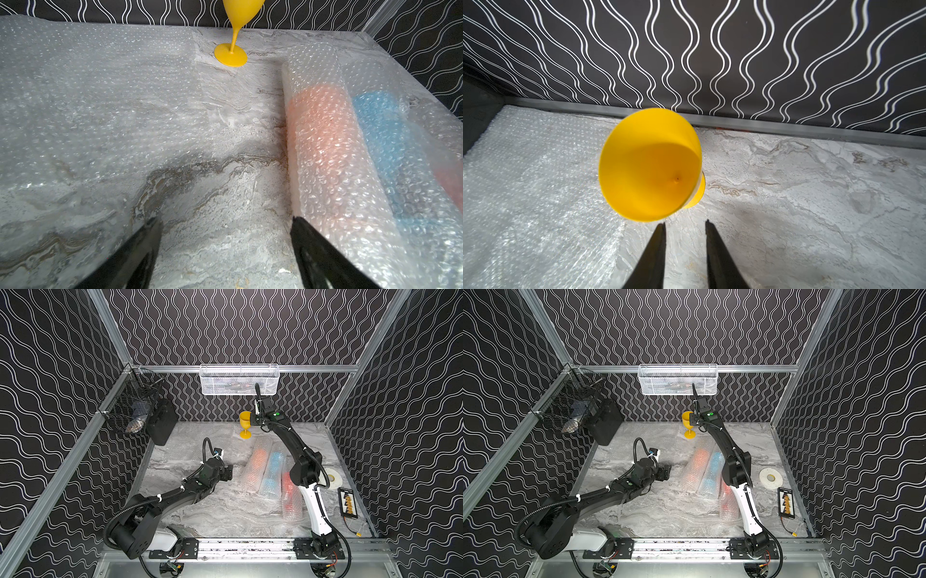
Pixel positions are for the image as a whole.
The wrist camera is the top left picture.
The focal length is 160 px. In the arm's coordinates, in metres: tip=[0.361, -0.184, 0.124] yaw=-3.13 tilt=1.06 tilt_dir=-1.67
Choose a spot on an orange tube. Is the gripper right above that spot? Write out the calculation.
Orange tube: pixel (326, 149)
Where the gripper would land: (209, 241)
Offset right in the picture ≈ 0.130 m
Offset up in the picture ≈ 0.087 m
Picture right, in the arm's axes = (cos(yaw), sin(yaw)) = (cos(-3.13), sin(-3.13)) = (-1.000, -0.012)
Picture up, in the arm's axes = (-sin(yaw), cos(yaw)) = (0.012, -1.000)
Move = offset right · picture right + offset up · picture up = 0.130 · (-1.000, -0.012) + 0.087 · (0.012, -1.000) = (-0.129, -0.089) m
New position = tip + move = (0.361, -0.184) + (-0.129, -0.089) = (0.232, -0.273) m
Length of the move = √((-0.129)² + (-0.089)²) = 0.157 m
Lined up (within 0.02 m)? 0.157 ≥ 0.02, so no
